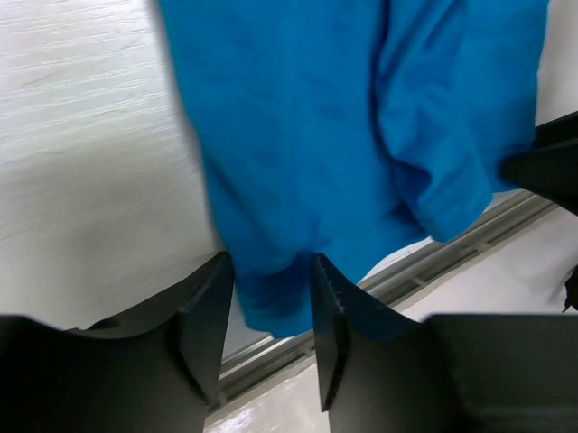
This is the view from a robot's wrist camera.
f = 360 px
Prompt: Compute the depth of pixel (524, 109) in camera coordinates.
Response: About 19.4cm from the camera.

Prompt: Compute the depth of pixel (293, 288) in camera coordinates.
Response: About 16.1cm from the camera.

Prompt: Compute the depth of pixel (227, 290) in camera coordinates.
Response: About 13.4cm from the camera.

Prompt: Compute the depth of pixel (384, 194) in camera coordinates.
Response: About 17.1cm from the camera.

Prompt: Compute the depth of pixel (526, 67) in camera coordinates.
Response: About 18.4cm from the camera.

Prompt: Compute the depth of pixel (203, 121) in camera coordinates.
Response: About 11.5cm from the camera.

